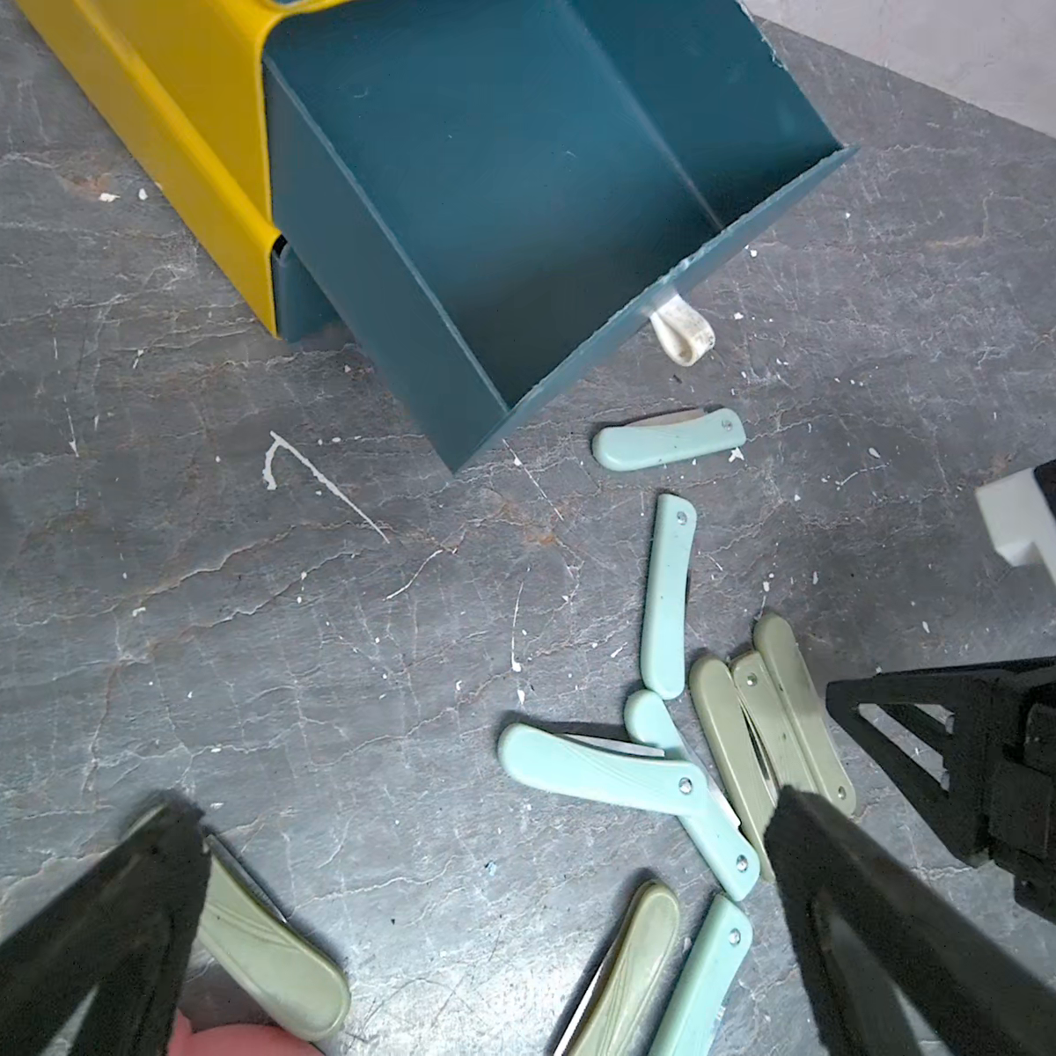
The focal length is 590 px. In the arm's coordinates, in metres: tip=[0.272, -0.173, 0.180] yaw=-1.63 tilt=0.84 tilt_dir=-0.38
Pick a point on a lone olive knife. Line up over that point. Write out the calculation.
Lone olive knife: at (272, 961)
Spot straight below the gripper: (361, 763)
Offset right in the picture ≈ -0.029 m
Offset up in the picture ≈ -0.060 m
Picture right, in the arm's axes = (cos(yaw), sin(yaw)) = (cos(-1.63), sin(-1.63)) = (-0.059, -0.998)
Picture up, in the arm's axes = (-sin(yaw), cos(yaw)) = (0.998, -0.059)
Move = offset right × picture right + offset up × picture up = -0.029 × (-0.059, -0.998) + (-0.060) × (0.998, -0.059) = (-0.058, 0.032) m
Goal = tip + move = (0.272, -0.173) + (-0.058, 0.032) = (0.214, -0.141) m
Distance to move = √((-0.058)² + 0.032²) = 0.066 m
Lined up already (within 0.02 m)? 0.066 ≥ 0.02, so no
